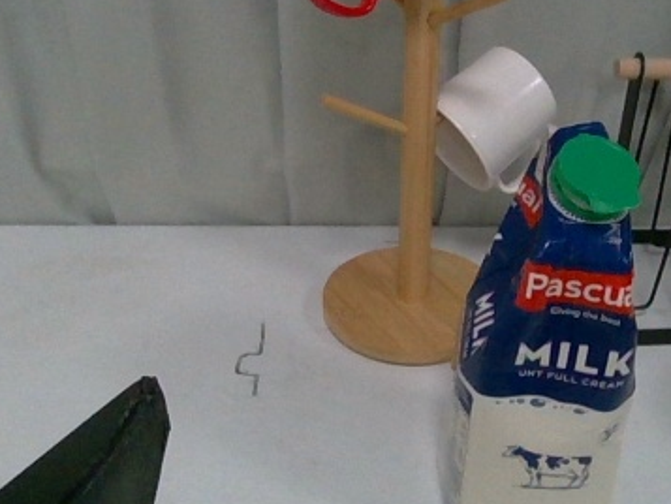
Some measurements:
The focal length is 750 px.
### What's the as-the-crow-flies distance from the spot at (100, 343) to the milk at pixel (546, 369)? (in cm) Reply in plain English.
That's roughly 33.1 centimetres.

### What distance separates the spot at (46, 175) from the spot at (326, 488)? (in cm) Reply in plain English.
Close to 35.5 centimetres.

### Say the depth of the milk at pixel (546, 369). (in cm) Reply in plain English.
About 29.0 centimetres from the camera.

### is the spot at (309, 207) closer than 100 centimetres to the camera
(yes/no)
Yes.

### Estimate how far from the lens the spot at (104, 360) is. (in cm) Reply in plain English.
It's roughly 50.3 centimetres from the lens.

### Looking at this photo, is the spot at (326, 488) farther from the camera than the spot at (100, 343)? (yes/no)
No.

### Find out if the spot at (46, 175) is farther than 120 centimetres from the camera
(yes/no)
No.

